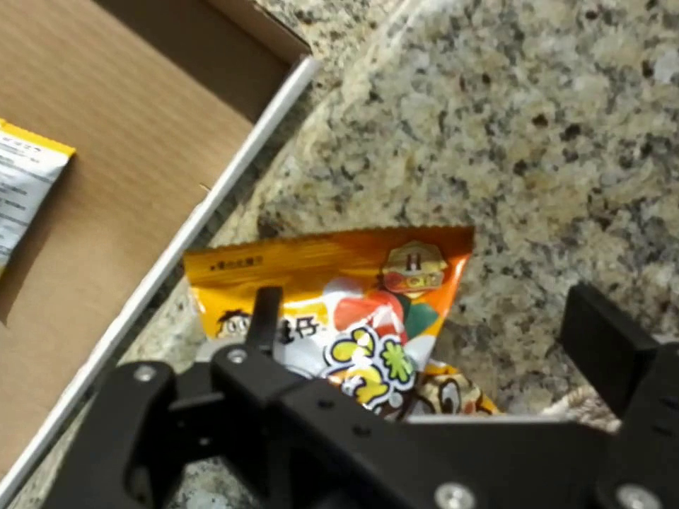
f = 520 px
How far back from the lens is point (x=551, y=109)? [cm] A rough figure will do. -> 19
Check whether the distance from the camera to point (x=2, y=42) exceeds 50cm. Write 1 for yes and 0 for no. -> 0
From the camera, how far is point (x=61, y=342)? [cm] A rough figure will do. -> 28
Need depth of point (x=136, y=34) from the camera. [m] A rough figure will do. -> 0.27
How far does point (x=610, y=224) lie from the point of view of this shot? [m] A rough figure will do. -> 0.20
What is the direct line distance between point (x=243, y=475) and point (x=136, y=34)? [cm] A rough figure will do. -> 24
